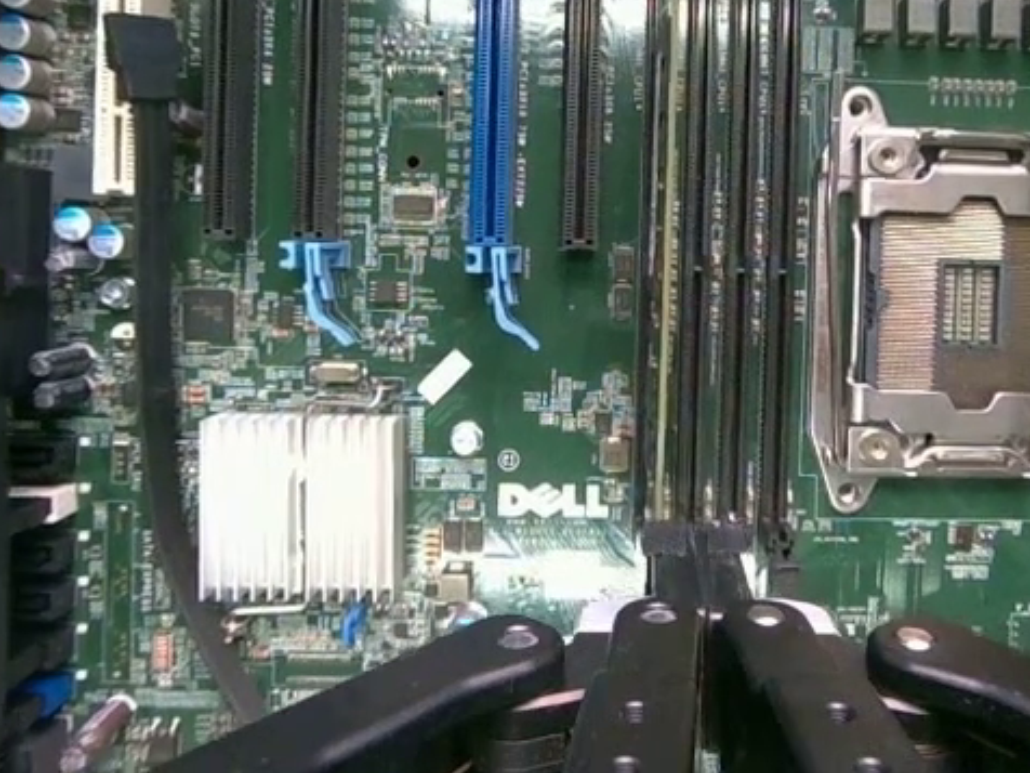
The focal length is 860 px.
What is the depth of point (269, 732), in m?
0.080
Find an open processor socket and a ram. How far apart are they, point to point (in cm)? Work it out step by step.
Open processor socket: pixel (968, 299), depth ≈ 20.8 cm
Ram: pixel (665, 232), depth ≈ 20.3 cm
Gap in the image plane ≈ 7.6 cm
Depth gap = 20.8 - 20.3 = 0.5 cm
Distance = √(gap in the image plane² + depth gap²) = √(7.6² + 0.5²) = 7.6 cm
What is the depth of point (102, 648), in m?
0.200
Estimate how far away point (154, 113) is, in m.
0.182
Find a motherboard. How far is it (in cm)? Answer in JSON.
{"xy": [449, 388], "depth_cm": 20.3}
